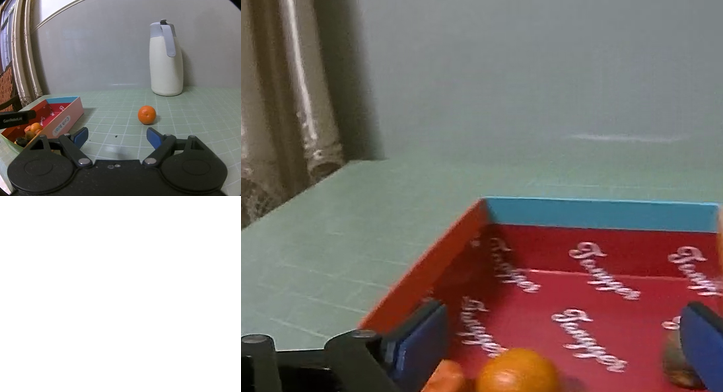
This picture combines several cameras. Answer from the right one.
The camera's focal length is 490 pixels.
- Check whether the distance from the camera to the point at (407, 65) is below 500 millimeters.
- No.
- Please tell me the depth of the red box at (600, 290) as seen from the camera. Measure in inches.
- 13 inches.
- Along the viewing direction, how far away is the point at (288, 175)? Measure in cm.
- 72 centimeters.
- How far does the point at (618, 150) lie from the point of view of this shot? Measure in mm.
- 565 millimeters.
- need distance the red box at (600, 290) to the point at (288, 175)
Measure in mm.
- 553 millimeters.
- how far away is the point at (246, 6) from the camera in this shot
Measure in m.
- 0.62 meters.
